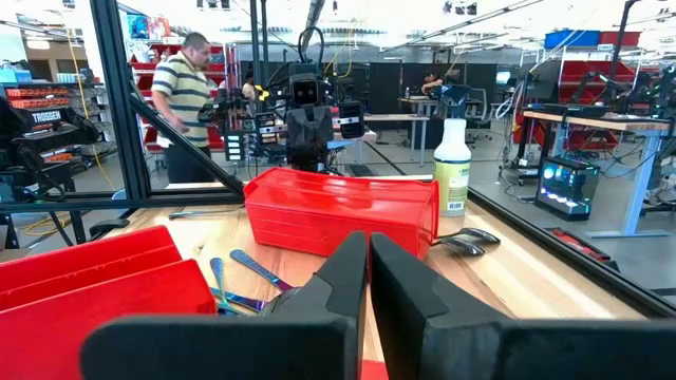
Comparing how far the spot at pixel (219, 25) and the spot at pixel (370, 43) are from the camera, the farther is the spot at pixel (370, 43).
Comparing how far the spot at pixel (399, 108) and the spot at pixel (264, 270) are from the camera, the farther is the spot at pixel (399, 108).
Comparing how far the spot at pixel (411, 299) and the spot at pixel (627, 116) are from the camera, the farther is the spot at pixel (627, 116).
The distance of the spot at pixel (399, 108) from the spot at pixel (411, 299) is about 517 cm.
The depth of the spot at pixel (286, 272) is 48 cm.
